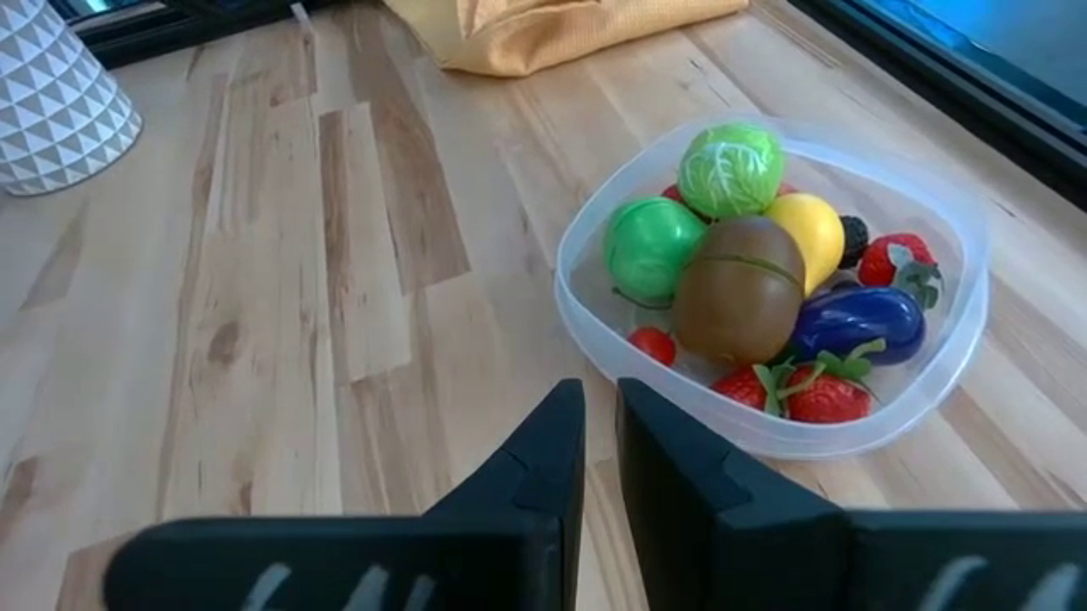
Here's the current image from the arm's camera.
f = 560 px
- Taking the camera as the origin, where is the produce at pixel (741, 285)? Express it as x, y, z in cm along x right, y up, z backward.
= (7.2, 1.0, -21.5)
- What are the coordinates, in cm, of the green ball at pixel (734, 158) in a camera-centered frame with axes x right, y up, z backward?
= (8.1, 6.9, -25.1)
- Where in 3D space is the tupperware, relative to the camera? Use the camera axes x right, y up, z backward and give the answer in cm.
= (16.9, 6.5, -28.9)
